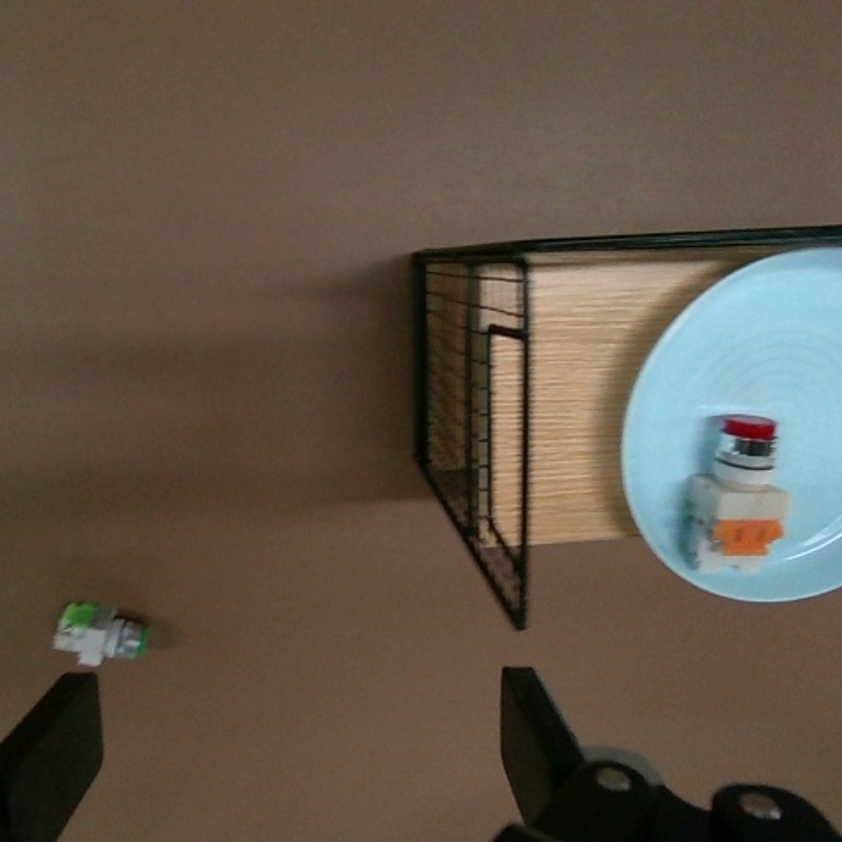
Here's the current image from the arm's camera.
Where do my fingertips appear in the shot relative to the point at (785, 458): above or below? Below
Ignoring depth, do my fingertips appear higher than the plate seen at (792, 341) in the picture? Nope
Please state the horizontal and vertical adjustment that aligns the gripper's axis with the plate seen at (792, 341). 23.5 centimeters right, 9.1 centimeters up
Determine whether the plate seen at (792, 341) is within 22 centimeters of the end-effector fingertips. Nope
